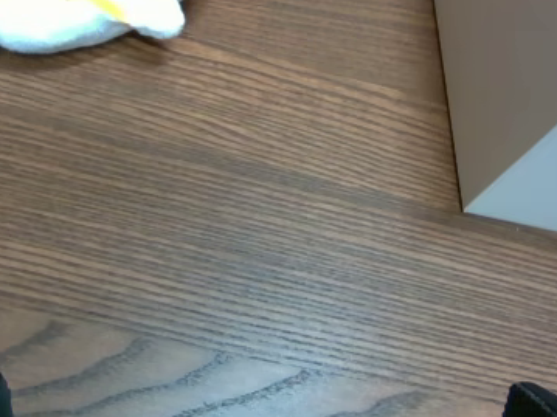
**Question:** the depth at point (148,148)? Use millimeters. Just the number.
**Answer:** 222

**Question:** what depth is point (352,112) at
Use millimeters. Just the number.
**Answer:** 266

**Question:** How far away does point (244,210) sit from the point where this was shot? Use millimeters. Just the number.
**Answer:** 218

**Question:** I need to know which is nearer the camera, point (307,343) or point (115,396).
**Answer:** point (115,396)

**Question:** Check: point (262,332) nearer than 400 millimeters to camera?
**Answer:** Yep

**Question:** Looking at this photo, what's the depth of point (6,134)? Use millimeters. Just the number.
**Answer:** 208

